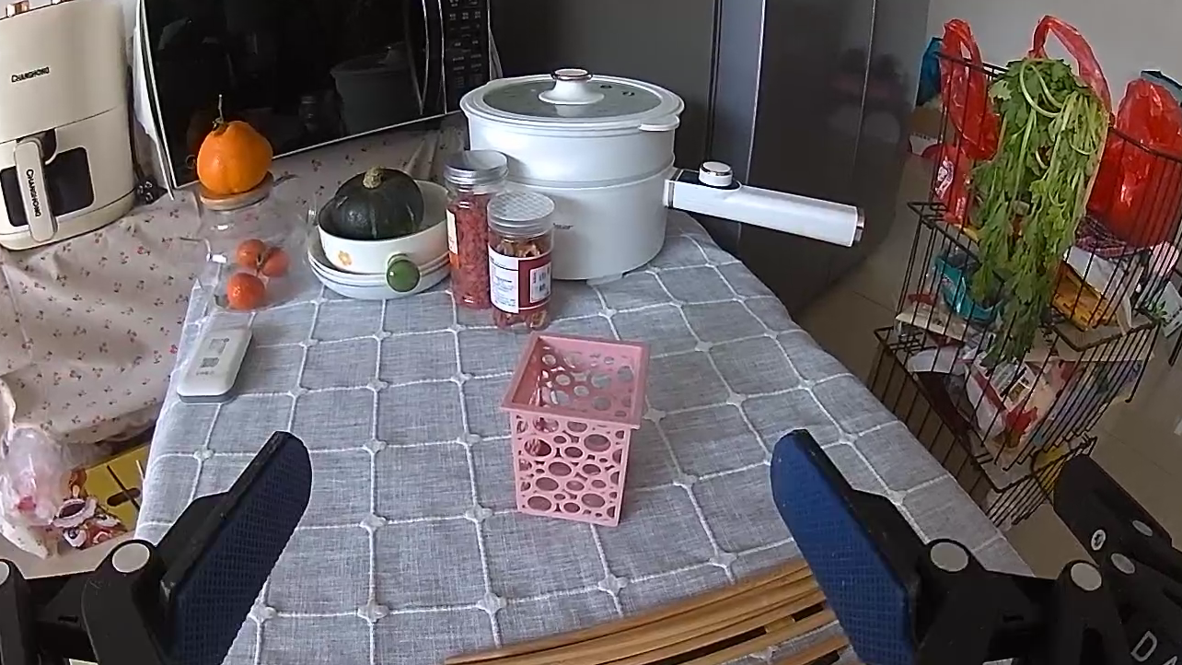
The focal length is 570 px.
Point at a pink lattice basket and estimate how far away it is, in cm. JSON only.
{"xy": [577, 413], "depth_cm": 30.0}
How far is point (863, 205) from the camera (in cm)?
106.9
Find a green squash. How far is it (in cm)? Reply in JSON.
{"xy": [377, 205], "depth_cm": 55.1}
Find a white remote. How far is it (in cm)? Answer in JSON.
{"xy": [209, 376], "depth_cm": 43.6}
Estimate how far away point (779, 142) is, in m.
0.718
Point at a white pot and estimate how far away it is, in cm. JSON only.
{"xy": [582, 138], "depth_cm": 50.0}
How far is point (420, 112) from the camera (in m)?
0.721
